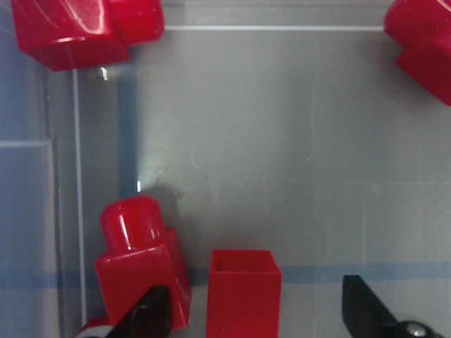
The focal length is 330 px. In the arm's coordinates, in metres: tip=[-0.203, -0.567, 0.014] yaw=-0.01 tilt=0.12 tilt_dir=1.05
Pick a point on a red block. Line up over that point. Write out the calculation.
Red block: pixel (244, 283)
Going straight down, the gripper lands at: (252, 287)
Offset right in the image ≈ -0.006 m
Offset up in the image ≈ 0.010 m
Image right, in the arm's axes = (cos(yaw), sin(yaw)) = (cos(-0.01), sin(-0.01)) = (1.000, -0.010)
Image up, in the arm's axes = (-sin(yaw), cos(yaw)) = (0.010, 1.000)
Move = offset right × image right + offset up × image up = -0.006 × (1.000, -0.010) + 0.010 × (0.010, 1.000) = (-0.006, 0.010) m
New position = tip + move = (-0.203, -0.567) + (-0.006, 0.010) = (-0.209, -0.557) m
Distance to move = √((-0.006)² + 0.010²) = 0.012 m
Lined up already (within 0.02 m)? 0.012 < 0.02, so yes
